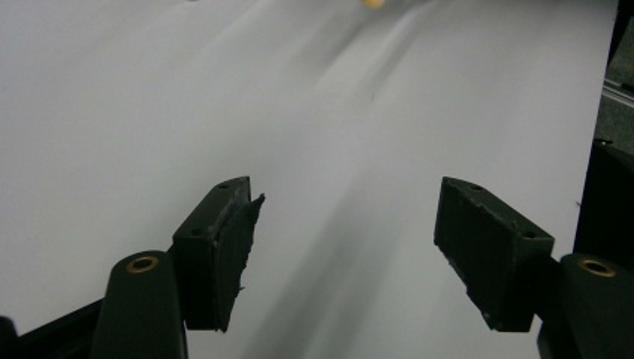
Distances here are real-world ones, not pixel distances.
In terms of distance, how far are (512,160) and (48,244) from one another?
263 millimetres

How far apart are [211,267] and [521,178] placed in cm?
19.6

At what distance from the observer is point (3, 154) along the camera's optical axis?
180 millimetres

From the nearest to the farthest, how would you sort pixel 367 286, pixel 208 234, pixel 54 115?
pixel 208 234, pixel 367 286, pixel 54 115

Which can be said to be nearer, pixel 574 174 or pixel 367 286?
pixel 367 286

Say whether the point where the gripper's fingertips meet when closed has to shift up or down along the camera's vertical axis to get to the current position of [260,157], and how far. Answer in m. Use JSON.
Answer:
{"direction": "up", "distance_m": 0.020}

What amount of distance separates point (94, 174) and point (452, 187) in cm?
18.3

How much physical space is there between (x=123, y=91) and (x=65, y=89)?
0.036 metres

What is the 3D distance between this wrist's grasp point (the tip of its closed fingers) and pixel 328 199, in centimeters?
6.9

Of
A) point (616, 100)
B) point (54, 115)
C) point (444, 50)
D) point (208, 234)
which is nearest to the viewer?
point (208, 234)

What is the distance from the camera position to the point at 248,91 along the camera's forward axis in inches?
8.35

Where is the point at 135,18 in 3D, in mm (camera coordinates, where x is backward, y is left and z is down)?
(-235, 133, -118)

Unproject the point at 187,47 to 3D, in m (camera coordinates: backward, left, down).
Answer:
(-0.226, 0.091, -0.093)

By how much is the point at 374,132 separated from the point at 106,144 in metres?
0.160

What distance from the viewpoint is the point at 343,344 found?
0.490 feet

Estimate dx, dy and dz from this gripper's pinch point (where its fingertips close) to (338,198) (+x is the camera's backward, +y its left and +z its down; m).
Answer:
(-0.069, -0.002, 0.003)

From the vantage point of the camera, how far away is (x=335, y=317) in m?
0.154

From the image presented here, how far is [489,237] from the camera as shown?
7.9cm

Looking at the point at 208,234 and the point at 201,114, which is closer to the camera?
the point at 208,234

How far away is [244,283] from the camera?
15.9cm

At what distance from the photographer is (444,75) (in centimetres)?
23.1

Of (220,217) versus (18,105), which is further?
(18,105)

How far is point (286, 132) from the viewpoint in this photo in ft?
0.656

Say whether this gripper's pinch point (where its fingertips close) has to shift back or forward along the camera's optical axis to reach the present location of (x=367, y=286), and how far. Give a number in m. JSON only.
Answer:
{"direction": "forward", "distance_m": 0.049}

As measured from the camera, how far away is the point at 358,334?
15.2 cm

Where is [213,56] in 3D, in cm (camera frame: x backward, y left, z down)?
(-22.4, 7.2, -8.6)

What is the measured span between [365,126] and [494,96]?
0.098 metres
